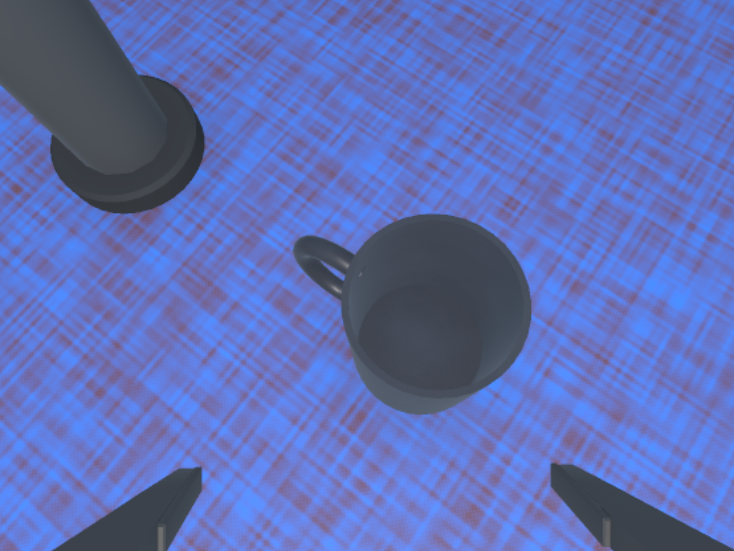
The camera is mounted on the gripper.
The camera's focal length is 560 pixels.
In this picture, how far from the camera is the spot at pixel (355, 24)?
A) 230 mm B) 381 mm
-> B)
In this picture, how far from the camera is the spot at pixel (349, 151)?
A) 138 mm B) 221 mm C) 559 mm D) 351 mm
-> D)
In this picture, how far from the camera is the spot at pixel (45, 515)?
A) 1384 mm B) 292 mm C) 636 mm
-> B)
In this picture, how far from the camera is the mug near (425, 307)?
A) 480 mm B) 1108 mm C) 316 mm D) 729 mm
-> C)
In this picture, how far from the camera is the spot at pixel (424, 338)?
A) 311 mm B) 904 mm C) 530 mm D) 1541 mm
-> A)
